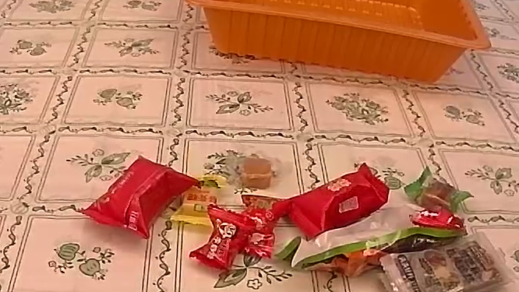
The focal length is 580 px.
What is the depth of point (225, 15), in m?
0.484
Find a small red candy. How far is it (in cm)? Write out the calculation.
Position in the image: (234, 230)
Edge pixels: (212, 267), (235, 212)
Size in pixels = sqrt((235 - 212)^2 + (267 - 212)^2) = 60 px
Physical size ≈ 3.7 cm
Depth = focal length * physical size / size in pixels = 580 * 3.7 / 60 = 35.8 cm
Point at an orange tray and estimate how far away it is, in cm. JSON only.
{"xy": [298, 22], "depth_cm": 48.5}
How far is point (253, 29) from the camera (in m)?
0.497
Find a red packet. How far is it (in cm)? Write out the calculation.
Position in the image: (147, 184)
Edge pixels: (119, 177), (158, 215)
Size in pixels = sqrt((158 - 119)^2 + (215 - 177)^2) = 54 px
Physical size ≈ 3.5 cm
Depth = focal length * physical size / size in pixels = 580 * 3.5 / 54 = 37.6 cm
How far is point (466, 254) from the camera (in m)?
0.356
